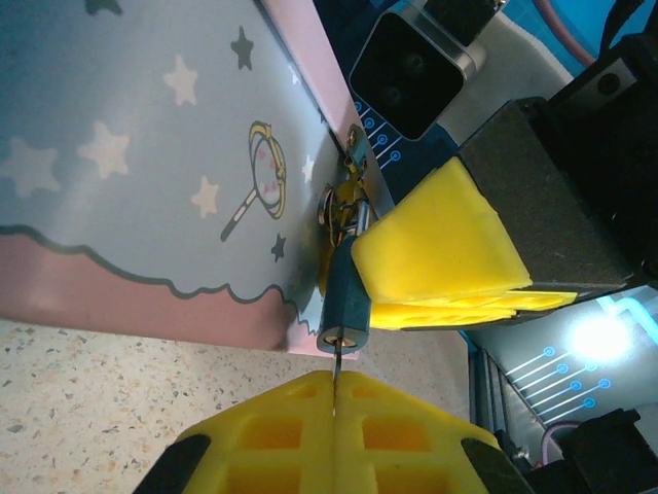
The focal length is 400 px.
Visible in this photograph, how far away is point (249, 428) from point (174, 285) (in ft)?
0.09

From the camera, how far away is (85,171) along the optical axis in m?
0.05

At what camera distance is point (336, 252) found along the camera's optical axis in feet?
0.33

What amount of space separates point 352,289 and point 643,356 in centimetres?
75.8

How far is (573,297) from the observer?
10.5cm

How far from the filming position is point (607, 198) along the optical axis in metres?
0.12

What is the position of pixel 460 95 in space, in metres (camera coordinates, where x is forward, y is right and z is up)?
(0.158, 0.052, 0.060)

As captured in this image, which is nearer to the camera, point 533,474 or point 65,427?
point 65,427

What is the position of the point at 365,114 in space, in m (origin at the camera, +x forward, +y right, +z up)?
(0.707, 0.065, 0.233)

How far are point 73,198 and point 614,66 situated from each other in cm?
13.8

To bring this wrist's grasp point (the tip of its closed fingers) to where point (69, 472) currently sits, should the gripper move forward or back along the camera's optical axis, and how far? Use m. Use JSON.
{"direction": "forward", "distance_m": 0.057}

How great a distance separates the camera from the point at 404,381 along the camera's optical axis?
407 mm

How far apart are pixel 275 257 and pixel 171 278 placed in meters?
0.03

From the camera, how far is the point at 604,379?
2.177 feet

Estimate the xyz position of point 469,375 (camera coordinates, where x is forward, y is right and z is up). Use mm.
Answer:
(621, 219, -200)

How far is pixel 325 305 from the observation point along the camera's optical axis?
95mm

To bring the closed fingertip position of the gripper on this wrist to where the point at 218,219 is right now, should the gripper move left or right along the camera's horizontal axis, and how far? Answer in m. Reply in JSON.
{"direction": "left", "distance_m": 0.021}

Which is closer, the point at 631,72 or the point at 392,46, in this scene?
the point at 631,72

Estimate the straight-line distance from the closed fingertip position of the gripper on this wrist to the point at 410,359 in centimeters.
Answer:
38.0

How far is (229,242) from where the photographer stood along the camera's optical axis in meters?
0.07

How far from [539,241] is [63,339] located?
0.635 feet

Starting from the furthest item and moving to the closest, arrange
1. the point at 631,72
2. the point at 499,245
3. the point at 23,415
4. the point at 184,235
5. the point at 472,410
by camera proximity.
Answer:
the point at 472,410
the point at 23,415
the point at 631,72
the point at 499,245
the point at 184,235

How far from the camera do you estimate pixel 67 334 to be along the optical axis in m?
0.18

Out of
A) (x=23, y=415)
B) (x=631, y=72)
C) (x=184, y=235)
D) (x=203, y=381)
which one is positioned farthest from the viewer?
(x=203, y=381)

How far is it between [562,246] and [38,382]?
0.635ft

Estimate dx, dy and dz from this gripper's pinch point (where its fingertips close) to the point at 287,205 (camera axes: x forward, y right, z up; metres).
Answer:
(0.000, -0.011, 0.044)

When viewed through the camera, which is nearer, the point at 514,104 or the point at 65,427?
the point at 514,104
